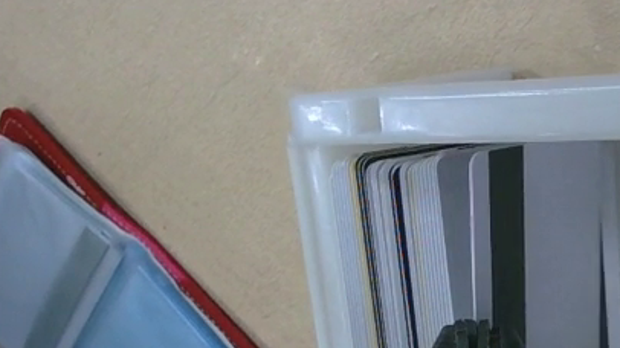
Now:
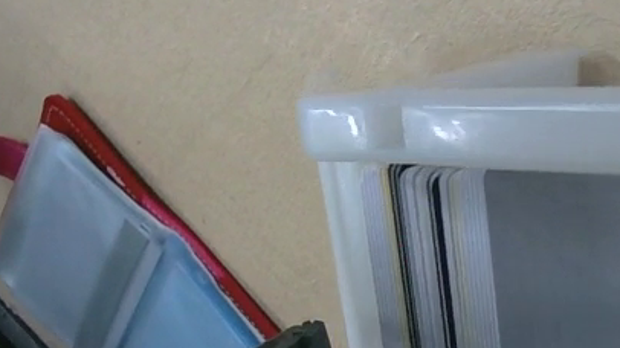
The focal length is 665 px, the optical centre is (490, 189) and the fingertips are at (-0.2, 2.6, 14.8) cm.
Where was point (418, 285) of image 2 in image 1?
[381, 263]
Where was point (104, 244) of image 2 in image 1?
[61, 252]
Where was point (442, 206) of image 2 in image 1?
[401, 194]
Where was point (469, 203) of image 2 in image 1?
[424, 191]
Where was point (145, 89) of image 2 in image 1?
[109, 103]
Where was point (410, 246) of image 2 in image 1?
[373, 229]
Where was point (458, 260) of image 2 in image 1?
[415, 240]
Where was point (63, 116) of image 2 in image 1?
[21, 128]
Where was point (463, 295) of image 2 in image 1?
[420, 271]
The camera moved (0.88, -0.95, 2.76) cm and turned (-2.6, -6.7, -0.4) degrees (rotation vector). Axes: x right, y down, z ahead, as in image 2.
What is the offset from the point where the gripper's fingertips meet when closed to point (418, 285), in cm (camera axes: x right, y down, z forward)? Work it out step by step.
In image 1: (381, 263)
Lens distortion: small
Corrected for the turn = (381, 263) rotated by (2.6, 6.7, 0.4) degrees = (460, 231)
Shift in y = 231 - 285 = -54 px
Pixels from centre = 231 - 189 = 42 px
Depth = (focal length * move down - pixels from centre * move ahead) / shift = (665 * (-0.95) - 42 * 2.76) / (-54) = (-631.75 - 115.92) / (-54) = -747.67 / (-54) = 13.8 cm
Right of the camera = (x - centre x) * depth / focal length = (418 - 490) * 13.8 / 665 = -1.5 cm
Down from the camera = (y - centre y) * depth / focal length = (285 - 189) * 13.8 / 665 = 2.0 cm
Offset = (right, down, depth) - fingertips = (-1.5, 2.0, 13.8) - (-0.2, 2.6, 14.8) = (-1.3, -0.6, -1.0) cm
Between the fingers? maybe
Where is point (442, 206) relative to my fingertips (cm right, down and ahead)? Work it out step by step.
In image 1: (401, 194)
Lens distortion: small
Corrected for the turn = (401, 194) rotated by (2.6, 6.7, 0.4) degrees = (479, 164)
Shift in y = 164 - 206 = -42 px
Pixels from centre = 164 - 189 = -25 px
Depth = (focal length * move down - pixels from centre * move ahead) / shift = (665 * (-0.95) - (-25) * 2.76) / (-42) = (-631.75 - (-69)) / (-42) = -562.75 / (-42) = 13.4 cm
Right of the camera = (x - centre x) * depth / focal length = (442 - 490) * 13.4 / 665 = -1.0 cm
Down from the camera = (y - centre y) * depth / focal length = (206 - 189) * 13.4 / 665 = 0.3 cm
Offset = (right, down, depth) - fingertips = (-1.0, 0.3, 13.4) - (-0.2, 2.6, 14.8) = (-0.8, -2.3, -1.4) cm
Between the fingers? no
